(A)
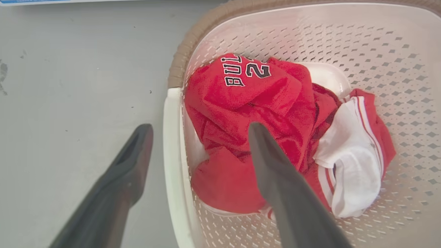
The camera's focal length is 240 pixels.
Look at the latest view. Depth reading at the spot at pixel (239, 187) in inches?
10.6 inches
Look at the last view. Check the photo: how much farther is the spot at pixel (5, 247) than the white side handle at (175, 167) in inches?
4.6 inches
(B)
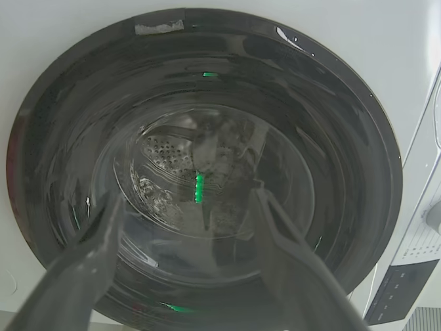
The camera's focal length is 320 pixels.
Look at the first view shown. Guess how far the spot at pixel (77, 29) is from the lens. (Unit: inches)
11.8 inches
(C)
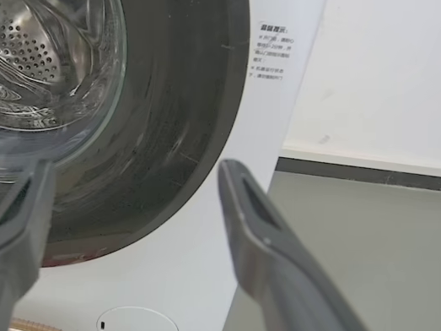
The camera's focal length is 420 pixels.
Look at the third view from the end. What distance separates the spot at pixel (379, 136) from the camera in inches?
13.1 inches
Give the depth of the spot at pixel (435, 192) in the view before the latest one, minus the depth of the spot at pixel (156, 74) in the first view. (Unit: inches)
5.8 inches
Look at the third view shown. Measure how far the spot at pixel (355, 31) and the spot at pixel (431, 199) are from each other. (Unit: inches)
18.9 inches
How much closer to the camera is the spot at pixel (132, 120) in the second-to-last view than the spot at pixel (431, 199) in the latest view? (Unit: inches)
30.7 inches
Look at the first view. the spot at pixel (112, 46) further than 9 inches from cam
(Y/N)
Y
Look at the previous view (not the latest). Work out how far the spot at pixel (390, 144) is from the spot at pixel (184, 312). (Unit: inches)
15.4 inches
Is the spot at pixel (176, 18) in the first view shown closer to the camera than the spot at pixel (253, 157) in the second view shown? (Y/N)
Y
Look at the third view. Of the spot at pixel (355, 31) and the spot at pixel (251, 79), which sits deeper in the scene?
the spot at pixel (355, 31)
